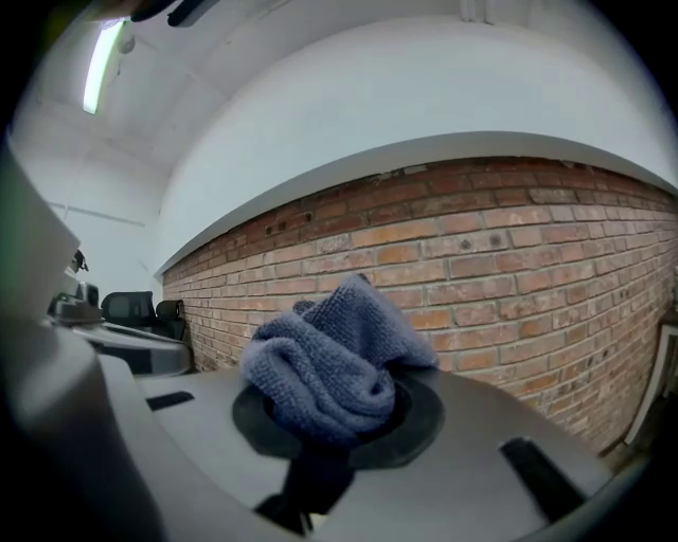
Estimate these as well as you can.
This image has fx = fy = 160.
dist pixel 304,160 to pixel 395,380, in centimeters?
49.9cm
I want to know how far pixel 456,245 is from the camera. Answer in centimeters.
35.3cm
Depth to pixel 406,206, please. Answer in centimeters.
41.1cm
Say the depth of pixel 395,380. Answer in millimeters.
68mm
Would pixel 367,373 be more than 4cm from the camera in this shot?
yes
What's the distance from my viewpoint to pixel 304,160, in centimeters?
38.8cm
